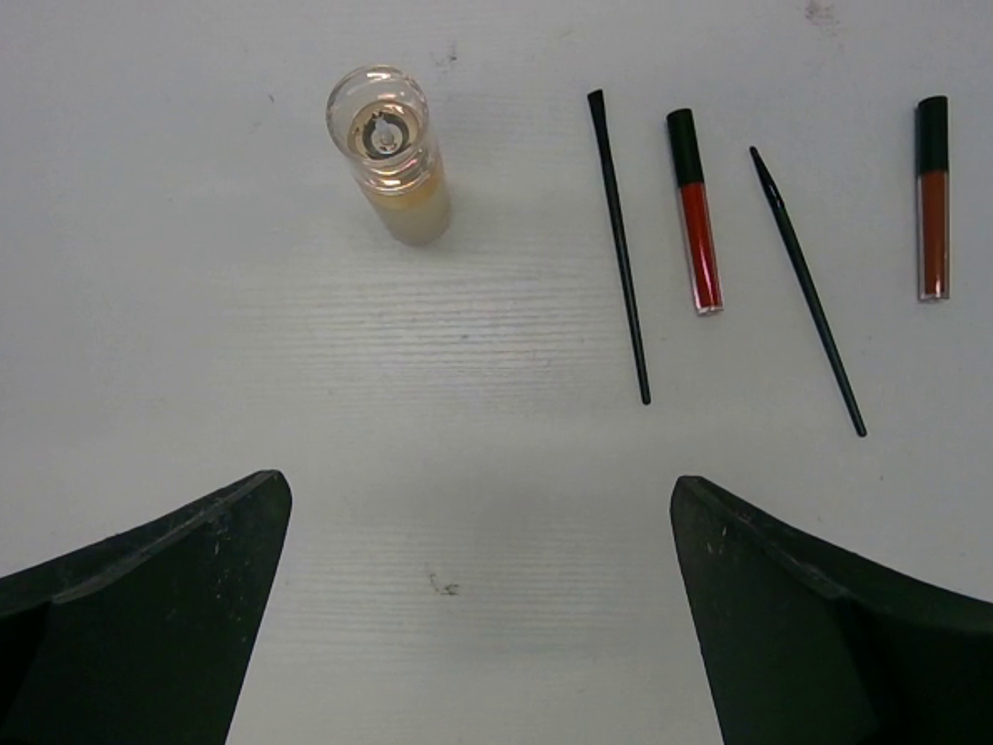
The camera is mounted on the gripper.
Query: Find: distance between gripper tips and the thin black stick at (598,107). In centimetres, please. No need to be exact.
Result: 26 cm.
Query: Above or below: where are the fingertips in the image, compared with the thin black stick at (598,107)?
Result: Below.
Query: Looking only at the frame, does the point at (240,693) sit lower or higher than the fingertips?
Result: Lower.
